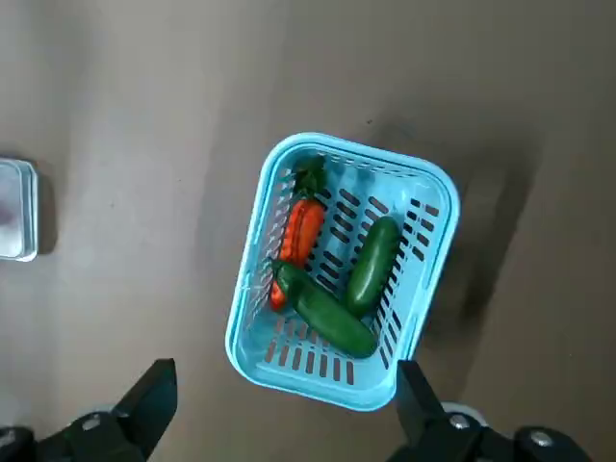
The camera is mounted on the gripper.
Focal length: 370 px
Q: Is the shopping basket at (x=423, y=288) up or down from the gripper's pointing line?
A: down
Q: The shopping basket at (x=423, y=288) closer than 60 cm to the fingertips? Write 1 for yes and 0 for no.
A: 1
